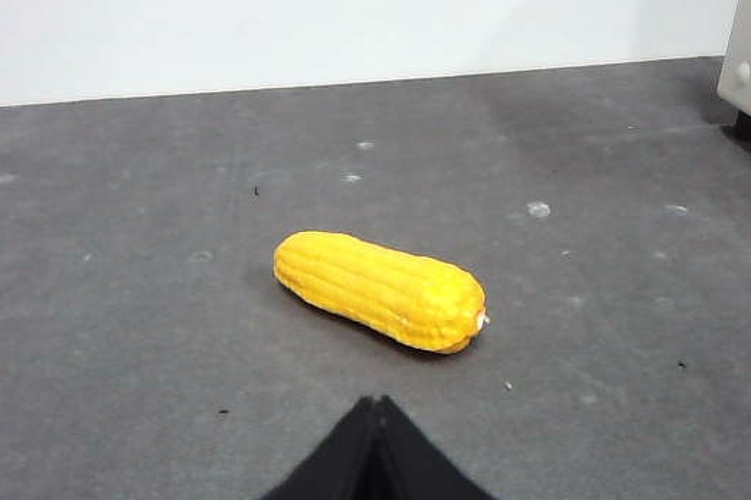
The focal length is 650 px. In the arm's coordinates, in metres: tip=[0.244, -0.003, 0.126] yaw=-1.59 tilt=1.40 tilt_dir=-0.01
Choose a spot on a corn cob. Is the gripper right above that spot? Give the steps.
Corn cob: pixel (381, 288)
Spot straight below the gripper: below the image
Offset right in the image ≈ -0.001 m
Offset up in the image ≈ 0.186 m
Image right, in the arm's axes = (cos(yaw), sin(yaw)) = (cos(-1.59), sin(-1.59)) = (-0.019, -1.000)
Image up, in the arm's axes = (-sin(yaw), cos(yaw)) = (1.000, -0.019)
Move = offset right × image right + offset up × image up = -0.001 × (-0.019, -1.000) + 0.186 × (1.000, -0.019) = (0.186, -0.003) m
Goal = tip + move = (0.244, -0.003) + (0.186, -0.003) = (0.430, -0.006) m
Distance to move = √(0.186² + (-0.003)²) = 0.186 m
Lined up (within 0.02 m)? 0.186 ≥ 0.02, so no
